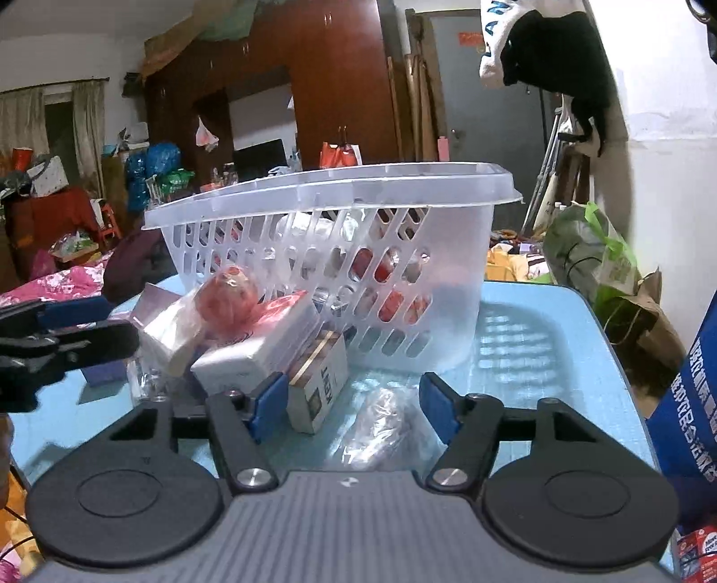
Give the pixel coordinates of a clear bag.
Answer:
(385, 417)

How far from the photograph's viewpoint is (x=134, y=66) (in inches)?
101.64

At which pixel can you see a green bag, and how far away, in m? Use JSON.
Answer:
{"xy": [591, 255], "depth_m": 0.719}

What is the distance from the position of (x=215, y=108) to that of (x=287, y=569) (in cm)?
367.5

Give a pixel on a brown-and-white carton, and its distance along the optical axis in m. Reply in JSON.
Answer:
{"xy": [321, 376], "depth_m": 0.187}

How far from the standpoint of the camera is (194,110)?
258.0cm

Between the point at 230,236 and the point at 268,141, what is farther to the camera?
the point at 268,141

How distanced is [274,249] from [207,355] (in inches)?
3.04

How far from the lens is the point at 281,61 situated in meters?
2.112

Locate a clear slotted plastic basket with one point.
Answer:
(403,233)

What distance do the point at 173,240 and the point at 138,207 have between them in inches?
129.25

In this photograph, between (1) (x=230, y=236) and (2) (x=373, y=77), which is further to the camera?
(2) (x=373, y=77)

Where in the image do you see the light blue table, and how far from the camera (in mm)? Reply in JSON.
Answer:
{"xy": [537, 350], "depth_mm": 228}

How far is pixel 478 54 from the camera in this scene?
6.108 ft

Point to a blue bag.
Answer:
(690,403)

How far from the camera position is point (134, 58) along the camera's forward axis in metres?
2.542

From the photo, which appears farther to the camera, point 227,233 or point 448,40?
point 448,40

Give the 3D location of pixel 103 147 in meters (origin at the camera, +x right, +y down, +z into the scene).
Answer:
(-2.774, -1.691, 2.611)

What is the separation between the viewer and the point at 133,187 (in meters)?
2.659

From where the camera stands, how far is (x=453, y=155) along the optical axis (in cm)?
230.8

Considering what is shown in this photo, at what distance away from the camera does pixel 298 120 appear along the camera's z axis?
7.558 feet

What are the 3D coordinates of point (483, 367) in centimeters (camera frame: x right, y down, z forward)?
(9.0, 4.6, 22.1)

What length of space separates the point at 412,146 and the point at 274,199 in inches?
97.19
